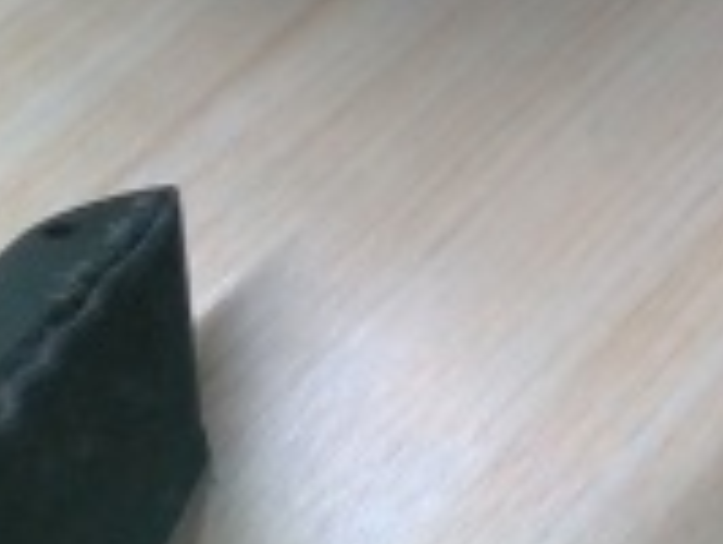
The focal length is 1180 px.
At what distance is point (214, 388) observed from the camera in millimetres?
115

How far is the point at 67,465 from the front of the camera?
0.246ft

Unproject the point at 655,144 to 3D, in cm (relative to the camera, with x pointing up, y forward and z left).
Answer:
(1.4, 12.2, -3.1)

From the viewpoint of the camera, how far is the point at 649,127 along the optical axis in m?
0.12

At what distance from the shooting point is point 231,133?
4.96 inches

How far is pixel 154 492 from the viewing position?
8.8cm

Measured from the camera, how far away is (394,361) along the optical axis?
11.5 cm

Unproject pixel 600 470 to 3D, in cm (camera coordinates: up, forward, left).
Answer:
(-1.8, 10.9, -2.2)

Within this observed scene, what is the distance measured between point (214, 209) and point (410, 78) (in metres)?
0.03

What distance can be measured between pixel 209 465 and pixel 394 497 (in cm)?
1.7

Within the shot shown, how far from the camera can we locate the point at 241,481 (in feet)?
0.37

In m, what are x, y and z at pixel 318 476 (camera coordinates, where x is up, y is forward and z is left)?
(-0.018, 0.111, 0.003)

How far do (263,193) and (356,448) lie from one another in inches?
1.12

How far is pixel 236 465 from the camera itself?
11.2 centimetres

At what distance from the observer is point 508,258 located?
118mm
